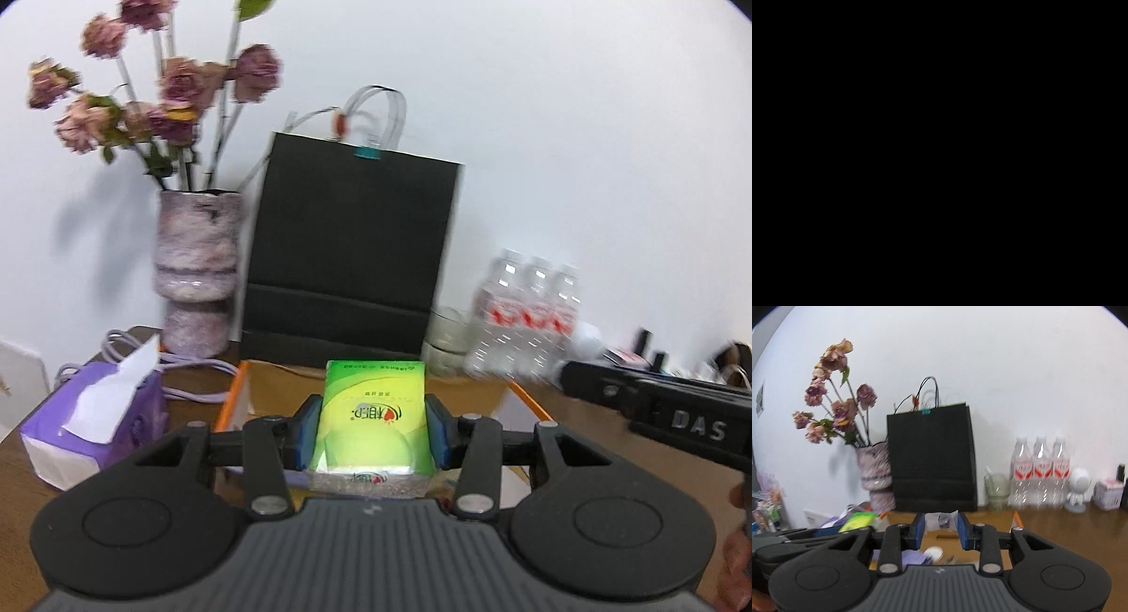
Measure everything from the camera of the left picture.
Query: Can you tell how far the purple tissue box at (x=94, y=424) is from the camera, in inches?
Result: 7.7 inches
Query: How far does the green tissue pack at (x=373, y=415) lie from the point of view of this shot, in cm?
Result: 14.1 centimetres
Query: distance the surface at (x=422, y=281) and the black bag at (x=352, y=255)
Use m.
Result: 0.097 metres
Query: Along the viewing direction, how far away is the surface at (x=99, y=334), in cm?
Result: 56.3 centimetres
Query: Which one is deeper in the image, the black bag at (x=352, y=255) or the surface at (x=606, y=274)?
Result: the surface at (x=606, y=274)
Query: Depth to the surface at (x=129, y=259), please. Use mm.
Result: 526 millimetres
